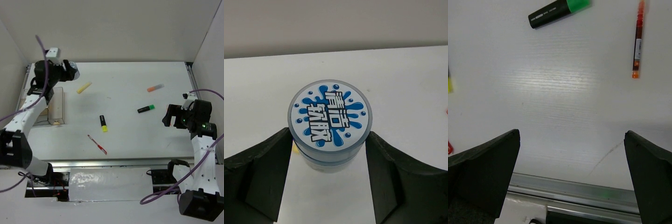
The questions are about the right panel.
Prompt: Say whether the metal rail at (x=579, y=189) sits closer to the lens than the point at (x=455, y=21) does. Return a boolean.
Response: True

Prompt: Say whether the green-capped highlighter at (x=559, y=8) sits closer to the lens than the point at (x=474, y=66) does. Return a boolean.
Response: True

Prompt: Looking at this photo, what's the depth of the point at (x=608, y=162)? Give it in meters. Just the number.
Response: 0.303

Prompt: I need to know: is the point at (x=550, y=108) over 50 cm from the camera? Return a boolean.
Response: False

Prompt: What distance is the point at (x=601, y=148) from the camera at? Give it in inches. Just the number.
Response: 12.0

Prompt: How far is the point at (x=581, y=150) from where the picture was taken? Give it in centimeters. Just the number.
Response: 31.8

